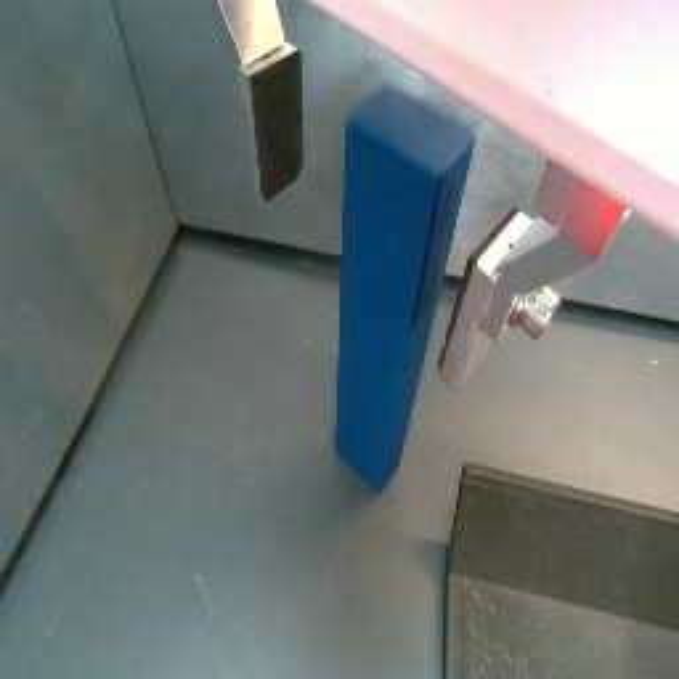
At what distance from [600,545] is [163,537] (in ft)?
0.686

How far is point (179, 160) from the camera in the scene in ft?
1.009

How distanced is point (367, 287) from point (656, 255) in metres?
0.237

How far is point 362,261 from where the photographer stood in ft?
0.465

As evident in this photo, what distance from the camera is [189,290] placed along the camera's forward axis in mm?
292

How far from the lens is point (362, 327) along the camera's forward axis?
160 millimetres

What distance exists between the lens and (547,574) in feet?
0.627

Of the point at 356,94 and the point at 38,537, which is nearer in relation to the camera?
the point at 38,537

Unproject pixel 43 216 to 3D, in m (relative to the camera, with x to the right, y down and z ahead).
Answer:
(-0.166, -0.055, 0.237)

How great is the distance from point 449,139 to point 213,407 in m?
0.183

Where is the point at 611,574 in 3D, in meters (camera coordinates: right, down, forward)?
(0.127, 0.079, 0.187)

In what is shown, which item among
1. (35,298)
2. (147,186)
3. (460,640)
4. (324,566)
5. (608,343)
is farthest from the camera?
(147,186)

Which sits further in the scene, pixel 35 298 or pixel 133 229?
pixel 133 229

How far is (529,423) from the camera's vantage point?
24.5 centimetres

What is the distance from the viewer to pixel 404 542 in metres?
0.211

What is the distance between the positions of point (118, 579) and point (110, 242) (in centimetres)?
15.5

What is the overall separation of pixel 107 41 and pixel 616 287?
1.231 feet

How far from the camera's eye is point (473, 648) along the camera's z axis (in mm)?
183

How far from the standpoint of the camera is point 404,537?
0.212 meters

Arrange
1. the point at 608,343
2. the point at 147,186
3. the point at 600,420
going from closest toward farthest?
1. the point at 600,420
2. the point at 608,343
3. the point at 147,186

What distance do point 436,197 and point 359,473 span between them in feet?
0.467

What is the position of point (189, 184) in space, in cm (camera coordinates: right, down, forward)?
(-10.6, -8.8, 30.8)

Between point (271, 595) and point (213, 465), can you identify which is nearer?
point (271, 595)
